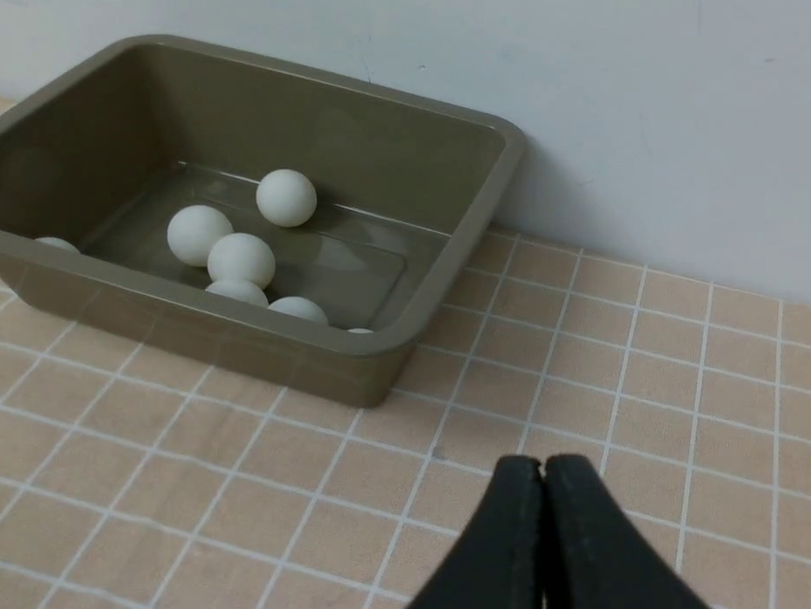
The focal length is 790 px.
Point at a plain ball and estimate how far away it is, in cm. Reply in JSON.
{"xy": [241, 258], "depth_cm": 49.9}
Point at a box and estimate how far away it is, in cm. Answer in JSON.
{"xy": [153, 134], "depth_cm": 59.2}
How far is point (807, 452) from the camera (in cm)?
46.7
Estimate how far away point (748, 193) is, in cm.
51.4
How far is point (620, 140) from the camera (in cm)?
51.4
